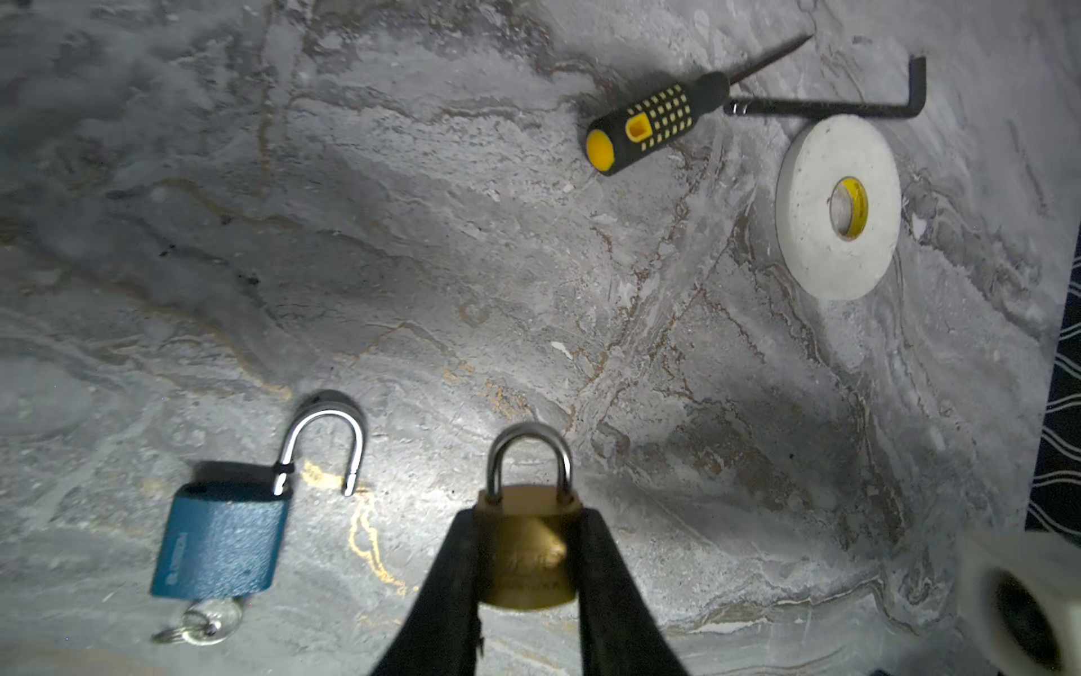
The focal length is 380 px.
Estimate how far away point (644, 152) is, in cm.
18.4
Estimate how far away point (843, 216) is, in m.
0.269
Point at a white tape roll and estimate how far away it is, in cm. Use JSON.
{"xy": [839, 165], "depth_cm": 25.6}
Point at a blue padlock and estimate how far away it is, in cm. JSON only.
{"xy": [227, 519], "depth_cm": 14.0}
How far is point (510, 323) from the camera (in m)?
0.189
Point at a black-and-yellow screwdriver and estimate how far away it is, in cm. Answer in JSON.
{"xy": [639, 128], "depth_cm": 17.7}
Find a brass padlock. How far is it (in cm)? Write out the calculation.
Location: (527, 517)
Edge pixels: (477, 518), (582, 513)
Size in the image = √((582 − 477)² + (518 − 513)²) = 105 px
Real size ≈ 2.4 cm
Depth = focal length × real size / size in the image = 380 × 2.4 / 105 = 8.7 cm
